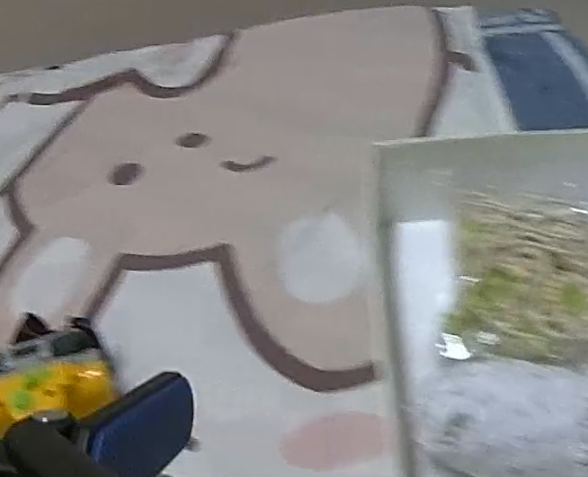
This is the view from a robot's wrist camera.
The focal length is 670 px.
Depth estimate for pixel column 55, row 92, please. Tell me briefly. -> About 54.2cm.
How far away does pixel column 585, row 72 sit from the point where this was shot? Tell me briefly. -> Estimated at 41.9cm.
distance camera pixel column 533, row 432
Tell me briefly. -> 21.2cm.
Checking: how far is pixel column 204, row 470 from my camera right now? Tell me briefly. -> 28.3cm, roughly.
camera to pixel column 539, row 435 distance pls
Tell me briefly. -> I'd estimate 21.2cm.
